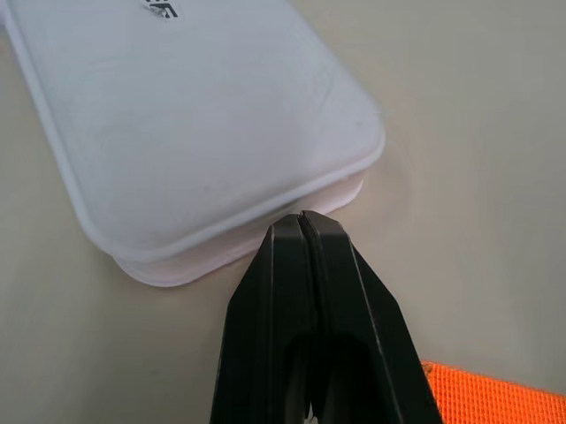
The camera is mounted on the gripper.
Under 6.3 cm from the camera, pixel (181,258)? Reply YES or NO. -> NO
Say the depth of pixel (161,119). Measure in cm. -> 9.5 cm
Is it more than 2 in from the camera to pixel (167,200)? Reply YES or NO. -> YES
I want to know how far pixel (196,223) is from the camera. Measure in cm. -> 8.2 cm
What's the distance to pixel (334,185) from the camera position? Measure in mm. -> 99 mm
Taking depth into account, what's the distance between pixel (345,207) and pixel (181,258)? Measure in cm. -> 6.0 cm
